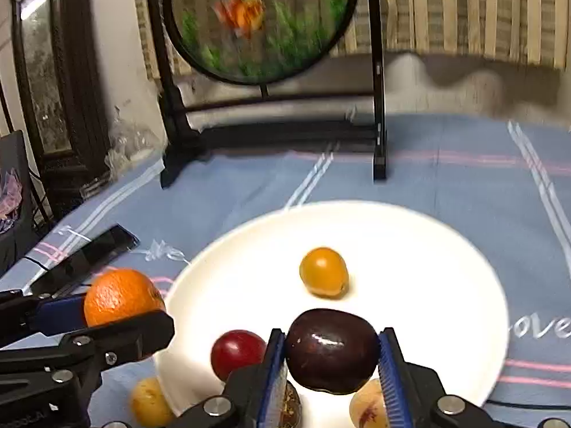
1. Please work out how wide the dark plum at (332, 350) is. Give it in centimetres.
2.9 cm
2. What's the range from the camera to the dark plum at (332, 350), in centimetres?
10.0 cm
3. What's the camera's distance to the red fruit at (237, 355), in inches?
8.0 in
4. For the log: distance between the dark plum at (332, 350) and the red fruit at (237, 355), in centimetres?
12.5 cm
